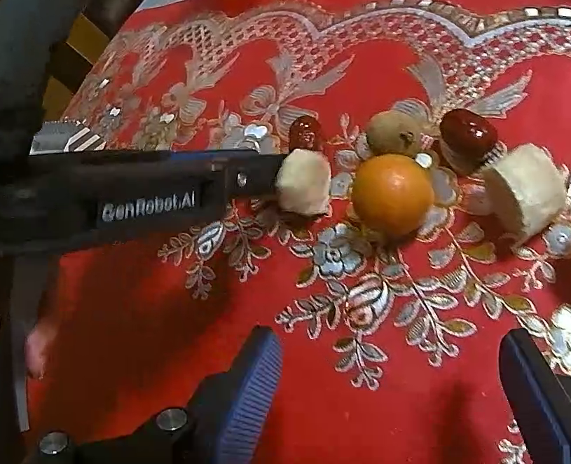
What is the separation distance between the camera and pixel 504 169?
0.136 metres

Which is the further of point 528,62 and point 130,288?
point 130,288

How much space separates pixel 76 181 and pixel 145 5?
51.6cm

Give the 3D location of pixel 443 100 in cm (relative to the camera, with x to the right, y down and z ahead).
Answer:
(7.7, -6.6, 19.7)

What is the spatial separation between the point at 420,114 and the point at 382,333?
109 millimetres

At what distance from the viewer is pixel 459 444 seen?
13.7 cm

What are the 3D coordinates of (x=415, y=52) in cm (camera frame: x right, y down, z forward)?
(7.0, -10.2, 21.9)

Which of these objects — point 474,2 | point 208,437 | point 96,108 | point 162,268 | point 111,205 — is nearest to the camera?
point 208,437

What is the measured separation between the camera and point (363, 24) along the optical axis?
252mm

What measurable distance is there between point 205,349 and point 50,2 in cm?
17.6

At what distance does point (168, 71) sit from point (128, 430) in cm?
29.3

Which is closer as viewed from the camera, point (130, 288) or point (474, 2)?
point (474, 2)

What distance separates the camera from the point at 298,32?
0.283 meters

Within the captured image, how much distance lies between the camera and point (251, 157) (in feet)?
0.622

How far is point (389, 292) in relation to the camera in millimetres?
176

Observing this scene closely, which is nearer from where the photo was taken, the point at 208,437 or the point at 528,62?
the point at 208,437

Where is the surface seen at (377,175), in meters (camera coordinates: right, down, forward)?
(0.036, -0.022, 0.165)

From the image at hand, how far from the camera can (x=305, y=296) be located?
198 millimetres

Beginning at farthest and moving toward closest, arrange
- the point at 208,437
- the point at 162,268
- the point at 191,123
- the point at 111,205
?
the point at 191,123, the point at 162,268, the point at 111,205, the point at 208,437

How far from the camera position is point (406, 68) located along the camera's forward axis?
0.217 meters

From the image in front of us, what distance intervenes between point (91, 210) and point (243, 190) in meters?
0.083

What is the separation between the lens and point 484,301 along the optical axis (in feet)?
0.498

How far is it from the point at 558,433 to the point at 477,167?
133mm
